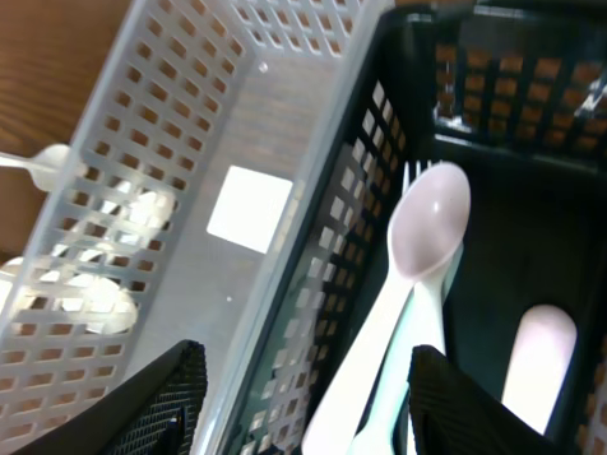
### What's the image-vertical offset of the white basket located at 176,116 from the gripper's line in the wrist camera?
(A) down by 2.9 cm (B) up by 2.9 cm
(B)

### How far should you strafe to line up with the white basket located at 176,116?
(A) left by 7.5 cm (B) right by 7.5 cm
(A)

### Compared with the jaws, is the white utensil located at 429,218 on the left or the right?
(A) right (B) left
(A)

### What's the fingertip-to-target distance if the target is the black basket located at 556,98?
(A) 14.4 cm (B) 27.9 cm (C) 54.3 cm (D) 7.4 cm
(A)

